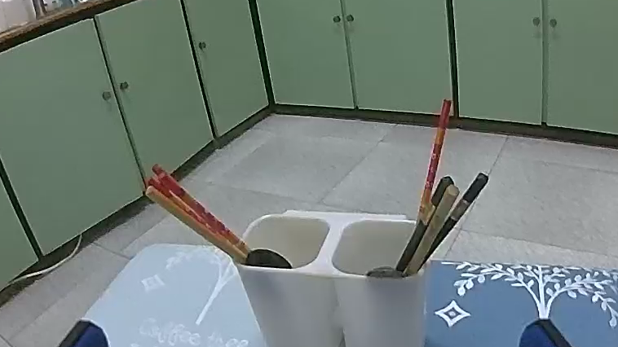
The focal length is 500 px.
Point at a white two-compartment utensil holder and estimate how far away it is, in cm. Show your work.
Location: (306, 308)
Edges: (244, 289), (424, 297)
Size in pixels = sqrt((424 - 244)^2 + (297 - 289)^2) = 180 px
Real size: about 14.1 cm
Depth = focal length * real size / size in pixels = 500 * 14.1 / 180 = 39.2 cm
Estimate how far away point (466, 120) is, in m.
1.976
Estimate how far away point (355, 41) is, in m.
2.060
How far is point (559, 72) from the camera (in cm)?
165.8
